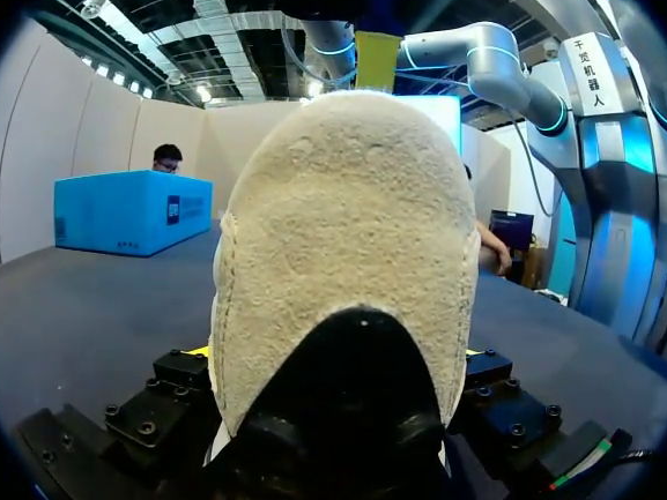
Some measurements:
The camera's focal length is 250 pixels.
Tell me the distance between the camera and the point at 468,188. Answer in mm. No need to be exact. Don't use digits.
Seventy-two millimetres.
How much farther from the camera is the point at 184,178 than the point at 422,315 in mm? No need to be exact. Don't use digits.
Three hundred seventy-one millimetres.
What distance separates the point at 441,334 from the camera in mm? No need to be exact. Don't use digits.
Sixty-two millimetres.
Report the depth value at the point at 423,96. Answer in mm. No need to be exact. Don't use digits.
One thousand five hundred ninety-eight millimetres.
does the point at 520,271 sit closer to the lens than the point at 180,355 does
(Y/N)
N.
Give the 3D distance separating the point at 423,96 and the point at 468,188. Answer in mm. No need to be exact. Don't use digits.
Two thousand seventy-two millimetres.
Measure the straight-line distance from the point at 520,271 to the point at 180,355. Answer in mm. No need to be exact. Don't use digits.
Two thousand seven hundred fifty-two millimetres.
